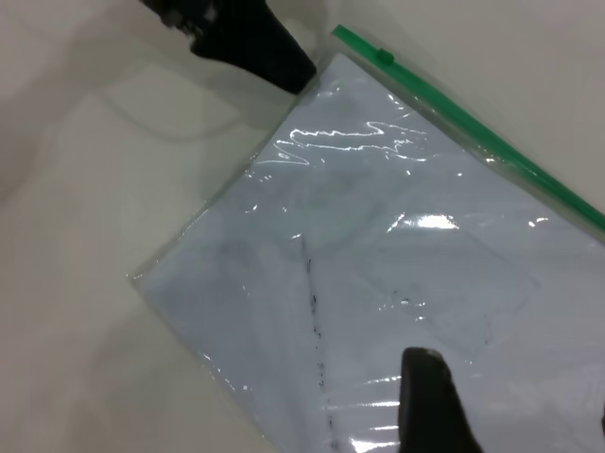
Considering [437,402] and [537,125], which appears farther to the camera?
[537,125]

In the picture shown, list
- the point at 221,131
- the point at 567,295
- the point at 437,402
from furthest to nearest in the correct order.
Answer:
the point at 221,131, the point at 567,295, the point at 437,402

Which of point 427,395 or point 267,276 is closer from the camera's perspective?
point 427,395

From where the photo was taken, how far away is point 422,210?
1.179ft

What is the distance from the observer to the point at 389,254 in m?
0.355

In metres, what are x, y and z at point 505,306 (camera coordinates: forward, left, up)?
(0.328, -0.118, -0.043)

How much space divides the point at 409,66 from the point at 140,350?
26.5 centimetres

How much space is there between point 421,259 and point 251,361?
0.121 m

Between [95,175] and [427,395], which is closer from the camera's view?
[427,395]

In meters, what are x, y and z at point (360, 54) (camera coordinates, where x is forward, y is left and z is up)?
(0.413, -0.045, 0.127)

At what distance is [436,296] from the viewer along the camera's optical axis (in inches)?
13.36

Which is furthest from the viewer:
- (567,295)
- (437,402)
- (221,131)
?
(221,131)

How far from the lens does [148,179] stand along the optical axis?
428mm

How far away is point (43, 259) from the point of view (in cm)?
42.8

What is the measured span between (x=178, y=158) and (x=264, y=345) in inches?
6.27

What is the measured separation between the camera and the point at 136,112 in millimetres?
451

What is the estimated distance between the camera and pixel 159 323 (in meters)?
0.384

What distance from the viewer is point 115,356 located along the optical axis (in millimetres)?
384

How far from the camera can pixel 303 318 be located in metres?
0.355

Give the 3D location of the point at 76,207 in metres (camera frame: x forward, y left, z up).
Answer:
(0.436, 0.167, 0.018)

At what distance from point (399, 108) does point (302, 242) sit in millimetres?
113

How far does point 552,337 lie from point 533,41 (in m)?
0.195

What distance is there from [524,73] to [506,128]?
0.042 metres
